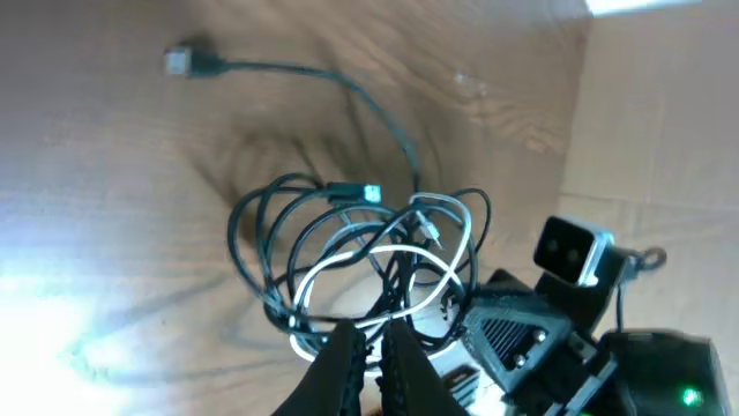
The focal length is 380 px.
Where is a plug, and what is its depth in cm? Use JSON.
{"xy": [191, 62], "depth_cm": 23.2}
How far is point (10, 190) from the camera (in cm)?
18.1
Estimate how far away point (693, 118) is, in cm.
72.3
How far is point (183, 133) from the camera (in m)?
0.23
